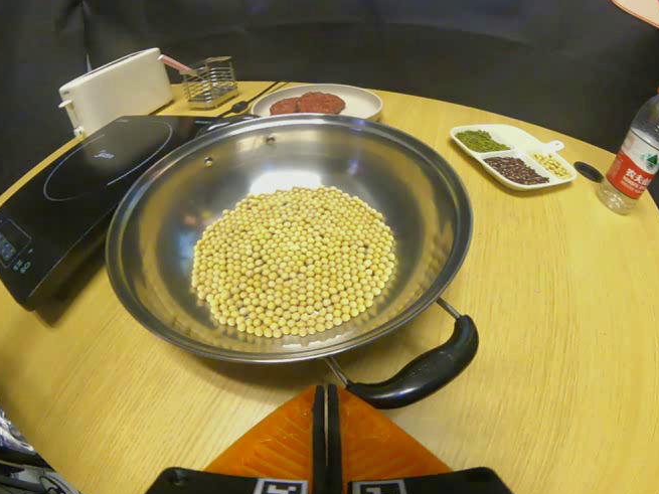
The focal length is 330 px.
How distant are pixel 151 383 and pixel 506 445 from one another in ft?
0.864

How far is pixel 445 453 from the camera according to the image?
160 mm

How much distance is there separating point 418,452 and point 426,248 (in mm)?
176

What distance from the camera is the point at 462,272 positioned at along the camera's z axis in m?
0.270

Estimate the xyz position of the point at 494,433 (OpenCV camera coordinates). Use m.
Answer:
(0.113, 0.143, 0.165)

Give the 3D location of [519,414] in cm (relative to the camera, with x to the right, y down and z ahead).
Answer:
(13.6, 13.3, 17.2)

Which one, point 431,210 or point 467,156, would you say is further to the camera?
point 467,156

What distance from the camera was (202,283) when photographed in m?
0.246

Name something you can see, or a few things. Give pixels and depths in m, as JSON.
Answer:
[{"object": "round wooden table", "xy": [567, 339], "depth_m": 0.208}]

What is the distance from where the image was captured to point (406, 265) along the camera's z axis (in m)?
0.245

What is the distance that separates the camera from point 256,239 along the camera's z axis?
278 millimetres

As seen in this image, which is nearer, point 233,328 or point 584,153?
point 233,328

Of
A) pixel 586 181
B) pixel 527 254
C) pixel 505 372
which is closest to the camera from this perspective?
pixel 505 372

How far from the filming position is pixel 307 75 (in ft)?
2.156

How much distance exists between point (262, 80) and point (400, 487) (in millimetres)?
867

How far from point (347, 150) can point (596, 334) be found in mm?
313

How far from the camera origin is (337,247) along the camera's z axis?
0.270m

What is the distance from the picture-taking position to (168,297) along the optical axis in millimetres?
217
